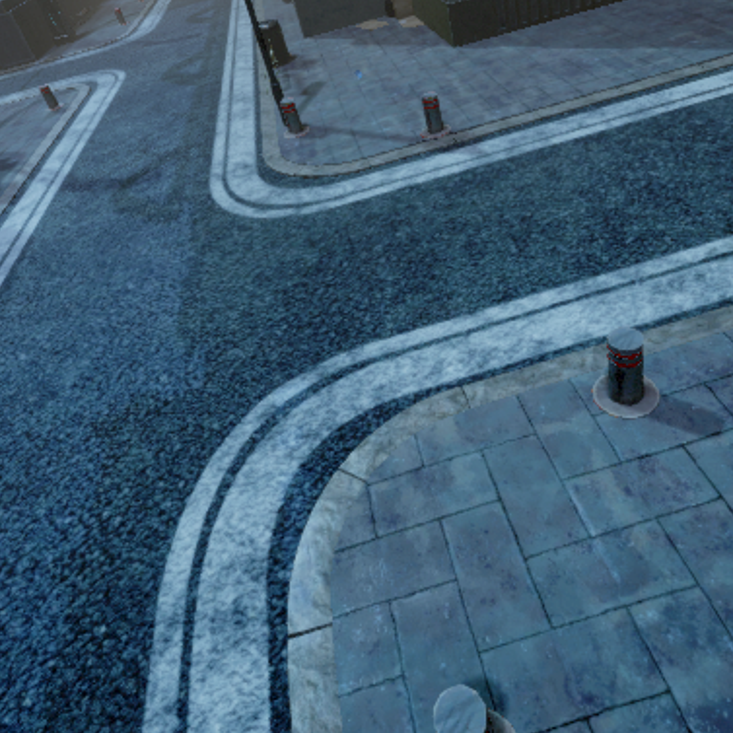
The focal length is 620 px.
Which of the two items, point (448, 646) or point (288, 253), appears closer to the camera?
point (448, 646)

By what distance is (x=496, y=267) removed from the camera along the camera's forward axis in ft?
19.8

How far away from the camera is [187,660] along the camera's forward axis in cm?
407

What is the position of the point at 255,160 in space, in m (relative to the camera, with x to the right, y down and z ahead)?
(-1.75, -3.31, 9.52)

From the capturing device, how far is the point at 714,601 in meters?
3.48

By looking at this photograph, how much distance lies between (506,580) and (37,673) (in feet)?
9.60

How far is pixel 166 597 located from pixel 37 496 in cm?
170

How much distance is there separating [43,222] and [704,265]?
9.11 metres

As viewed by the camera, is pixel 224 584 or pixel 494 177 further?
pixel 494 177

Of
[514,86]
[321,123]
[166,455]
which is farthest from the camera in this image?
[321,123]

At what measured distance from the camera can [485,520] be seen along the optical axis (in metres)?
4.14

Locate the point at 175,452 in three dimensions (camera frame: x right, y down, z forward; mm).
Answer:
(-1546, 646, 5314)

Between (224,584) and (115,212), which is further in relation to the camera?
(115,212)

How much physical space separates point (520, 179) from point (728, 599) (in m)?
5.05

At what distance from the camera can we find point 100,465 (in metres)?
5.42

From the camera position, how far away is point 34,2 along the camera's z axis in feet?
69.0

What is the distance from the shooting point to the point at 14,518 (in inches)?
206

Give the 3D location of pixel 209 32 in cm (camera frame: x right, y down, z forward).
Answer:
(-480, -1019, 1766)

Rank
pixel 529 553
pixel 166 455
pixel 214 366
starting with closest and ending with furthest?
pixel 529 553, pixel 166 455, pixel 214 366

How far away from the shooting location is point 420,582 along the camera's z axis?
3.97 meters

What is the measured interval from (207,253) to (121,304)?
1149mm

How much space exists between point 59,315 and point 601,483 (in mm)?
6169

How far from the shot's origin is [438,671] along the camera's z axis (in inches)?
142
